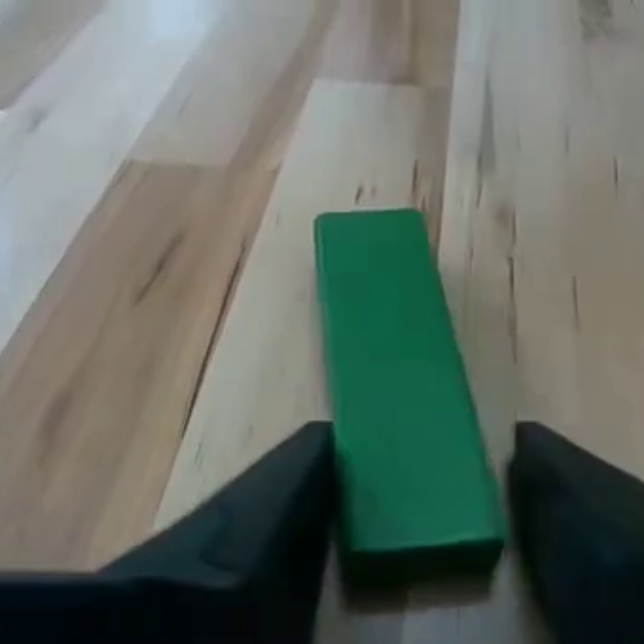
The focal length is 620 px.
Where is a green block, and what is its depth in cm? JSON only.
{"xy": [419, 533], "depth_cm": 9.0}
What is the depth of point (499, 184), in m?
0.162
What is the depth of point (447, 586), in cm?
9.9
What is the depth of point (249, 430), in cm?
11.6
